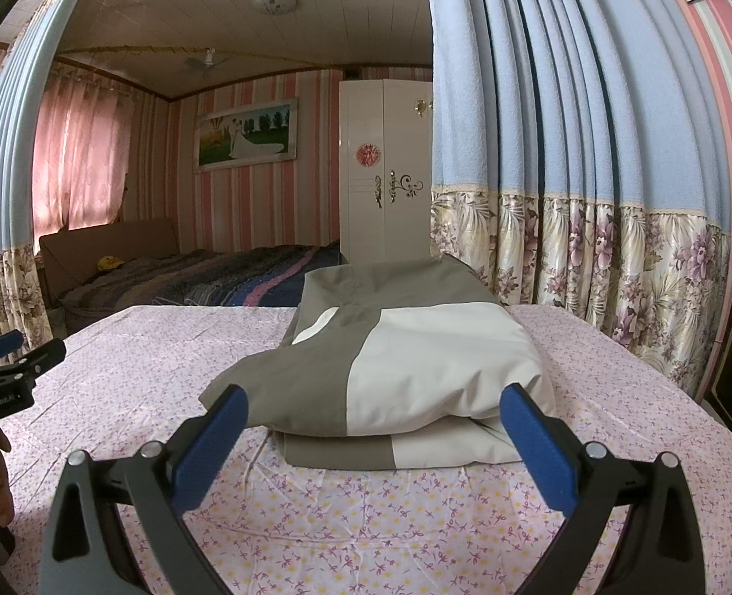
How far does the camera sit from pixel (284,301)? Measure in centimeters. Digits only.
140.6
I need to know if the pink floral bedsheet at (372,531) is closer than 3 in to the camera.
No.
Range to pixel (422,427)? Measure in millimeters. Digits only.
201
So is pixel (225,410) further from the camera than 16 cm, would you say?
No.
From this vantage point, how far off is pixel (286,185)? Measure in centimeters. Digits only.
311.6
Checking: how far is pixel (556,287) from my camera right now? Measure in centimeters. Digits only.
57.0
